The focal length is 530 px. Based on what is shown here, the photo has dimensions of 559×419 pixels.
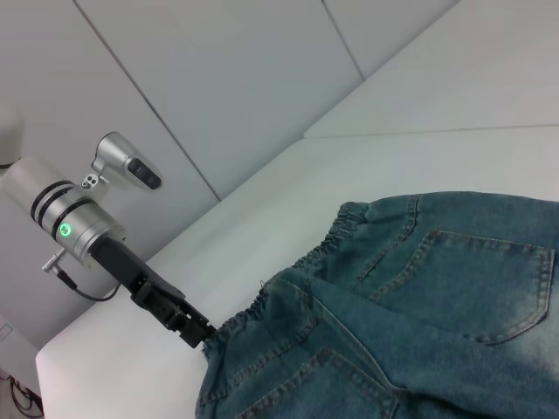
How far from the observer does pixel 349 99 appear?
40.44 inches

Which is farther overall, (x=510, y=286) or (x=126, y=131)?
(x=126, y=131)

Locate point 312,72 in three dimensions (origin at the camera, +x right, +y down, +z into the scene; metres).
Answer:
(0.053, -0.270, 1.025)

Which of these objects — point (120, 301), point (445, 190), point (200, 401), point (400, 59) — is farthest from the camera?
point (400, 59)

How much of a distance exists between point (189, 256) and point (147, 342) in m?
0.189

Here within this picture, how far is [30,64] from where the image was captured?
81.5 cm

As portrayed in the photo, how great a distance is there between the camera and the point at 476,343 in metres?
0.334

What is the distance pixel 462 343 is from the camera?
1.108 ft

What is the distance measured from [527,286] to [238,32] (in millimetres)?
727

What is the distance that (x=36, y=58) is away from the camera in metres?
0.818

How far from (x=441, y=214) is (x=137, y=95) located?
59.0 cm

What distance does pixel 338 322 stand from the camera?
422 millimetres

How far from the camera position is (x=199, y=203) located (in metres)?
0.966

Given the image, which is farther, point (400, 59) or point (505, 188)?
point (400, 59)

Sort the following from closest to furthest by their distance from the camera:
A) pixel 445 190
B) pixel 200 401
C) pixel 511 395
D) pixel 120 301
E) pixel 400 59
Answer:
1. pixel 511 395
2. pixel 200 401
3. pixel 445 190
4. pixel 120 301
5. pixel 400 59

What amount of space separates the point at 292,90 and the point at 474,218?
61.4 centimetres

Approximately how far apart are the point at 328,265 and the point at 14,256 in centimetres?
57.2

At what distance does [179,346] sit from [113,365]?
11.4 centimetres

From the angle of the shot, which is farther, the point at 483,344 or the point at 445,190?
the point at 445,190

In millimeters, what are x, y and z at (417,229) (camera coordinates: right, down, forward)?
(127, 17, 507)

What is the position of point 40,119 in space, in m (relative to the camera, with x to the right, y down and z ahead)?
(-0.381, -0.145, 0.834)

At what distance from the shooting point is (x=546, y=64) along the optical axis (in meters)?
0.665

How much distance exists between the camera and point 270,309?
0.521 metres
